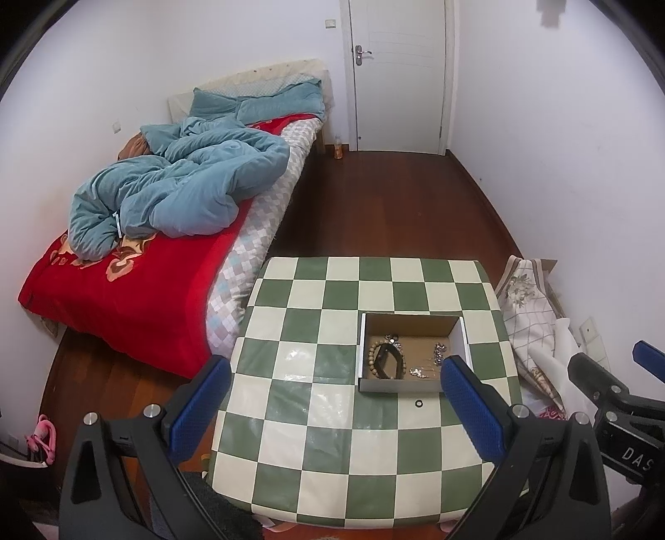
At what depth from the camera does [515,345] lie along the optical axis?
27.19 inches

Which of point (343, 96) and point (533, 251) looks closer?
point (533, 251)

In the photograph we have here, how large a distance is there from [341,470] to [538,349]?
0.72 metres

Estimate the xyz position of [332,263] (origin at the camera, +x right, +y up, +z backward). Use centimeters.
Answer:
(-0.5, 4.6, -61.7)

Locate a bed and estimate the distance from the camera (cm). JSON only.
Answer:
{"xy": [137, 286], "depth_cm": 54.0}

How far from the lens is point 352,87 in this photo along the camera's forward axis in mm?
1699

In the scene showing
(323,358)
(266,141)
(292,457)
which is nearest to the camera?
(292,457)

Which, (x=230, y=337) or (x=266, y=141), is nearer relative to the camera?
(x=230, y=337)

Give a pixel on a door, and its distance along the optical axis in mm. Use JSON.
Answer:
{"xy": [399, 74], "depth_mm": 1561}

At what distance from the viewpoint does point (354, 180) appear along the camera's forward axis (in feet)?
5.88

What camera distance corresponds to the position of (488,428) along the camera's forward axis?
0.06m

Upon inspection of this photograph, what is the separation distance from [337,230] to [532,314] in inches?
41.96

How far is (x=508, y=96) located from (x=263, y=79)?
186.3 cm

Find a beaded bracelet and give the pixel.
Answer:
(372, 361)

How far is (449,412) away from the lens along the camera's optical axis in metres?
0.37

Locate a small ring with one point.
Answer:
(419,403)

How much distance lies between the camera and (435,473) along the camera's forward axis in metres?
0.30

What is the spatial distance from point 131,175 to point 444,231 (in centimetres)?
156.8

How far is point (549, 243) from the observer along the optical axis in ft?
2.76

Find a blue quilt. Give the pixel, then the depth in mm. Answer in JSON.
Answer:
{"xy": [179, 191], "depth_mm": 593}

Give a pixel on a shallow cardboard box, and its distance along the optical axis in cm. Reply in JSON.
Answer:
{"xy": [412, 322], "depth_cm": 44.0}

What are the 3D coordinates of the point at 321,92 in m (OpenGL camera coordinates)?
(-0.103, 1.538, -1.644)

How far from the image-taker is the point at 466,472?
292 mm
